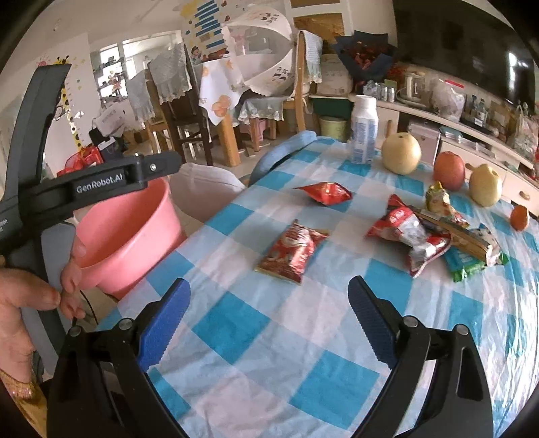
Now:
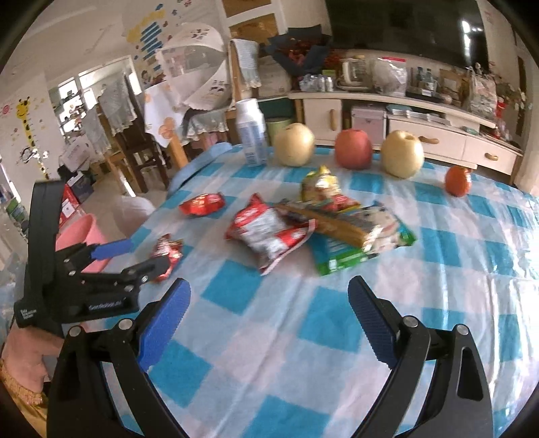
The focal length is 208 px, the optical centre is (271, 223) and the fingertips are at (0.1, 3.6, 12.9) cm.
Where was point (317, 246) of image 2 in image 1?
[449, 256]
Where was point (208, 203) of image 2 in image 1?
[334, 193]
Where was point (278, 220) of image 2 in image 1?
[420, 226]
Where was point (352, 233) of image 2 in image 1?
[480, 249]
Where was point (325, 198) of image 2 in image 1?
[449, 213]
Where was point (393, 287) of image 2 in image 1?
[493, 296]
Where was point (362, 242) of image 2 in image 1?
[486, 258]
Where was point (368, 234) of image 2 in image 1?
[487, 252]
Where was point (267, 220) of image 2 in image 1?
[413, 224]
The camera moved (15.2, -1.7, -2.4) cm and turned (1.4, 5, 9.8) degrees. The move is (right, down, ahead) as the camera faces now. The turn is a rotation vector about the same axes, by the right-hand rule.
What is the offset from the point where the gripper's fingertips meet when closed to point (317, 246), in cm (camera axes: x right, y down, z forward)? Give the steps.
Match in image 1: (449, 256)
Lens distortion: too large to triangulate
Depth by eye ≈ 21.8 cm
Right of the camera ≈ 5.0 cm
Down from the camera ≈ 2.5 cm
From the fingertips = (right, down, depth) - fingertips = (5.0, 2.5, 21.8) - (0.1, 3.6, 12.9) = (4.9, -1.1, 8.9) cm
Between the fingers? no
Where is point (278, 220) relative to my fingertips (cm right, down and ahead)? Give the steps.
Match in image 1: (420, 226)
Lens distortion: too large to triangulate
Depth by eye ≈ 24.3 cm
Right of the camera = (x - centre x) * depth / focal length = (278 - 271) * 24.3 / 208 = 0.8 cm
Down from the camera = (y - centre y) * depth / focal length = (220 - 223) * 24.3 / 208 = -0.4 cm
From the fingertips = (right, down, depth) - fingertips = (0.8, -0.4, 24.3) - (0.1, 3.6, 12.9) = (0.7, -4.0, 11.4) cm
Between the fingers? no
